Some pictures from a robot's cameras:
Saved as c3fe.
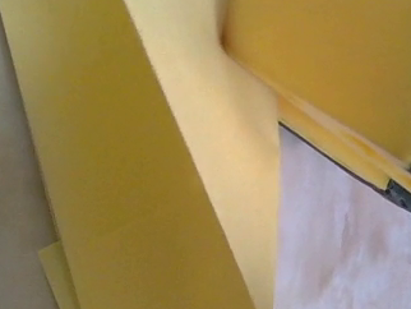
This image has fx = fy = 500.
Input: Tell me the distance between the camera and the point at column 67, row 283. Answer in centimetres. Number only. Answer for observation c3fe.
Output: 9.0
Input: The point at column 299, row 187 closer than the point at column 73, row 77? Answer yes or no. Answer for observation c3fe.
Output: No
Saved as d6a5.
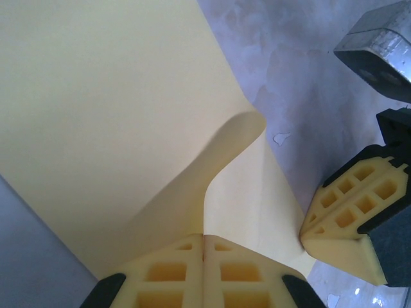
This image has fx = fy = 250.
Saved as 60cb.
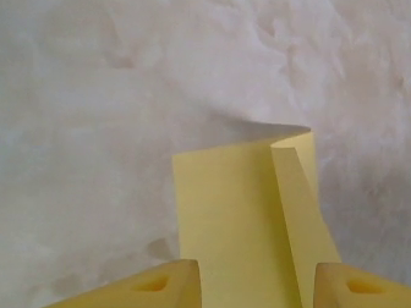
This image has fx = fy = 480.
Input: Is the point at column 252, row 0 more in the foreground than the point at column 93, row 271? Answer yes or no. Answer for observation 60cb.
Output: No
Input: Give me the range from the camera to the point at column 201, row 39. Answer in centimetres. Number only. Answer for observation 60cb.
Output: 19.9
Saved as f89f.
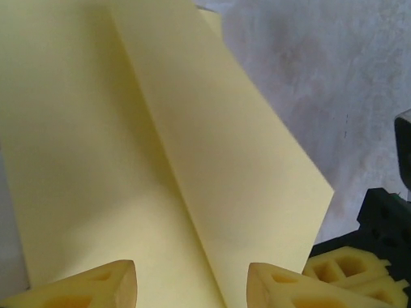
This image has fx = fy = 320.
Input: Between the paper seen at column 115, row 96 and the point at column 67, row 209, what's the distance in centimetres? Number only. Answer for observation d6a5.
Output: 4.1
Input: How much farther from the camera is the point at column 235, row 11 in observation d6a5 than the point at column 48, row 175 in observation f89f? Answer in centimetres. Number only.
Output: 3.6
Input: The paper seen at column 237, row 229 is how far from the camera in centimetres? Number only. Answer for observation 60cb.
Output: 21.2
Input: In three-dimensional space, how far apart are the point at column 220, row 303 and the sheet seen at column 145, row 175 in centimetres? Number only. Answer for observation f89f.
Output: 8.6
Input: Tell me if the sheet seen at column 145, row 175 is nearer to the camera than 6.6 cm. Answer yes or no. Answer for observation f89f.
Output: No
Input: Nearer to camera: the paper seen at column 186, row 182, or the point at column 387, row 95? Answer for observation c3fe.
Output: point at column 387, row 95
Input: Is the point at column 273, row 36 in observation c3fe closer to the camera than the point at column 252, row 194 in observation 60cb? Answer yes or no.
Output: Yes
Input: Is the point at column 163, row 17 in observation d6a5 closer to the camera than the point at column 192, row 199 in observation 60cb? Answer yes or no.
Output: Yes
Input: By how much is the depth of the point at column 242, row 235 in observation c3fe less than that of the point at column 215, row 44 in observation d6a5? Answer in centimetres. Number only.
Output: 2.2
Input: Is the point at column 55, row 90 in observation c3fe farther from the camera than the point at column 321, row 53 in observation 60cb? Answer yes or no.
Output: No
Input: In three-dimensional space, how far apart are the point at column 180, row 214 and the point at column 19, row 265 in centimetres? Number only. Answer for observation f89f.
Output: 6.4
